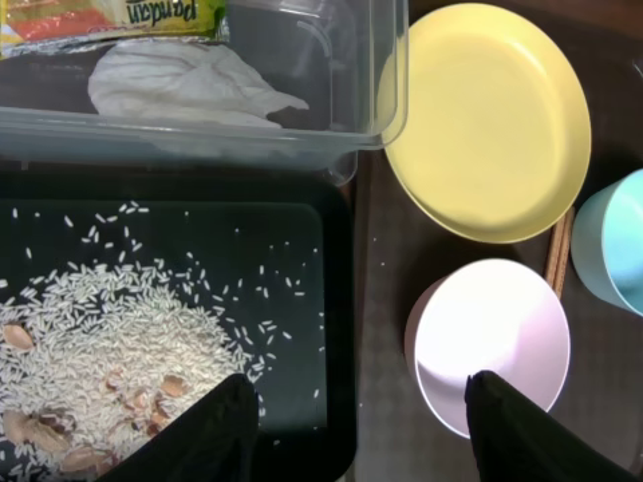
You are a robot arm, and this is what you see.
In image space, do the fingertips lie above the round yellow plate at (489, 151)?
no
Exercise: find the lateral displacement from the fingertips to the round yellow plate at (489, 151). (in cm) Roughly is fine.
right: 11
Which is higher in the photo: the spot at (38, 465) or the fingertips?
the fingertips
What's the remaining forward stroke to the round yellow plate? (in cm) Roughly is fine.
28
